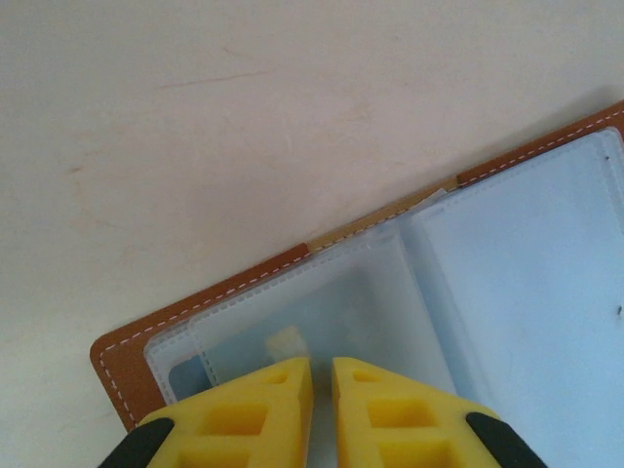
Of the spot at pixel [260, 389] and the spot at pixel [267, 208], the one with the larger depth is the spot at pixel [267, 208].
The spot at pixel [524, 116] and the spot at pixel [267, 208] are 3 in apart.
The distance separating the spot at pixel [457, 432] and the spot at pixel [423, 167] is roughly 3 in.
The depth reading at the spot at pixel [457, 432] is 2 in.
